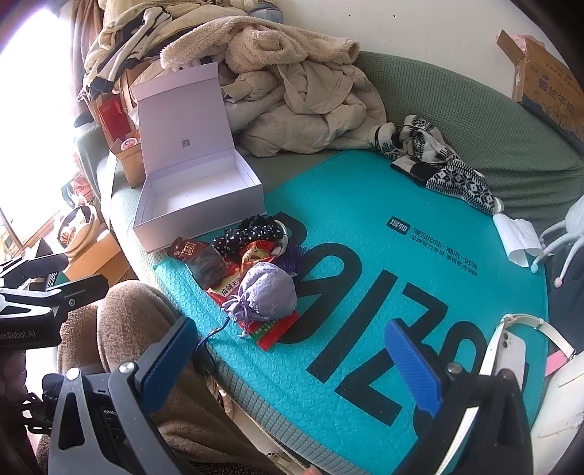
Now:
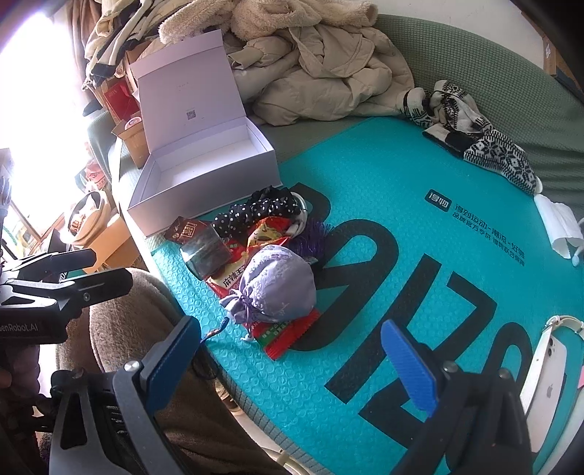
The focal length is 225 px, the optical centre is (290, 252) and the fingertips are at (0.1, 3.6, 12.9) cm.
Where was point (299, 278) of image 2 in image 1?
[285, 287]
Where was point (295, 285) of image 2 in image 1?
[282, 292]
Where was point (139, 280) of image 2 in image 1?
[145, 290]
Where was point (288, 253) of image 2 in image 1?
[275, 268]
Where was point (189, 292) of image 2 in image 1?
[191, 300]
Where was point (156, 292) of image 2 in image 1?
[160, 301]
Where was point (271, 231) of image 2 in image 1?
[260, 252]
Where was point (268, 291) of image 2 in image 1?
[262, 296]
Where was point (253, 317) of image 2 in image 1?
[249, 316]
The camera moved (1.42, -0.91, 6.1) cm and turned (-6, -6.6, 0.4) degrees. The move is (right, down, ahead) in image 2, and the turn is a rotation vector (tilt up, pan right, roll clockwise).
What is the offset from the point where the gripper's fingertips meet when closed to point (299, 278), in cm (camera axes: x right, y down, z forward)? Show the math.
In image 1: (285, 287)
Lens distortion: small
Corrected for the turn = (285, 287) rotated by (6, 6.6, -0.4) degrees = (311, 263)
Disparity in y = 263 - 278 = -15 px
Pixels from centre = 263 - 252 = 11 px
Depth = (focal length * move down - pixels from centre * move ahead) / disparity = (225 * (-0.91) - 11 * 6.1) / (-15) = (-204.75 - 67.1) / (-15) = -271.85 / (-15) = 18.1 cm
Right of the camera = (x - centre x) * depth / focal length = (299 - 290) * 18.1 / 225 = 0.7 cm
Down from the camera = (y - centre y) * depth / focal length = (278 - 252) * 18.1 / 225 = 2.1 cm
From the fingertips = (right, down, depth) - fingertips = (0.7, 2.1, 18.1) - (0.1, 3.6, 12.9) = (0.6, -1.5, 5.2) cm
If I closed now, would that point be between the fingertips? no
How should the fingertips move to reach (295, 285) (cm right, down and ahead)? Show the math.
In image 1: (282, 292)
Lens distortion: small
Corrected for the turn = (282, 292) rotated by (6, 6.6, -0.4) degrees = (308, 268)
Disparity in y = 268 - 285 = -17 px
Pixels from centre = 268 - 252 = 16 px
Depth = (focal length * move down - pixels from centre * move ahead) / disparity = (225 * (-0.91) - 16 * 6.1) / (-17) = (-204.75 - 97.6) / (-17) = -302.35 / (-17) = 17.8 cm
Right of the camera = (x - centre x) * depth / focal length = (295 - 290) * 17.8 / 225 = 0.4 cm
Down from the camera = (y - centre y) * depth / focal length = (285 - 252) * 17.8 / 225 = 2.6 cm
From the fingertips = (right, down, depth) - fingertips = (0.4, 2.6, 17.8) - (0.1, 3.6, 12.9) = (0.3, -1.0, 4.9) cm
If I closed now, would that point be between the fingertips? no
